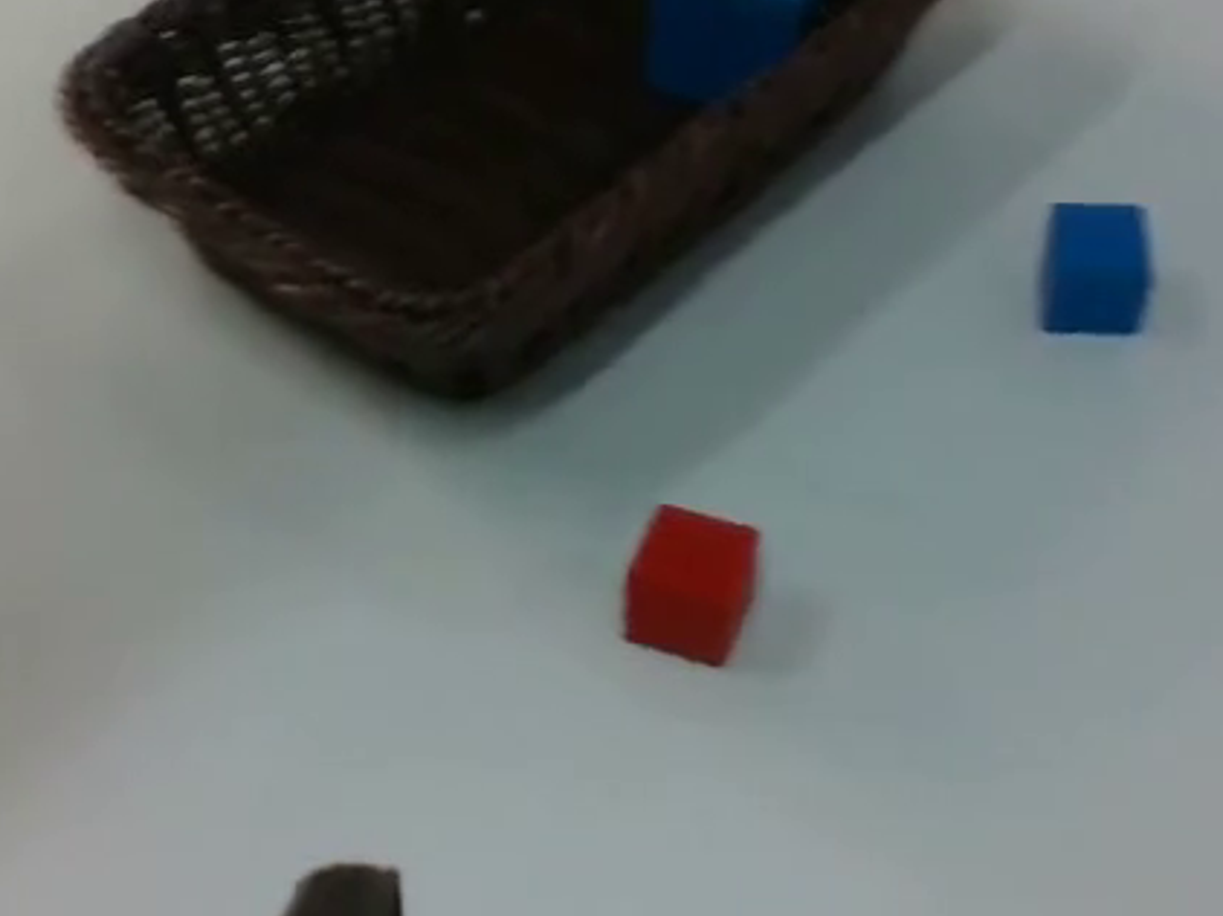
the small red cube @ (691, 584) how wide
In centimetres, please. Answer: 3.3
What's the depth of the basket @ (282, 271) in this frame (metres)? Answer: 0.500
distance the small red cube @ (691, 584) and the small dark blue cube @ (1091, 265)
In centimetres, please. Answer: 17.4
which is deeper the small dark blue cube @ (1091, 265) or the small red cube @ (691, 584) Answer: small dark blue cube
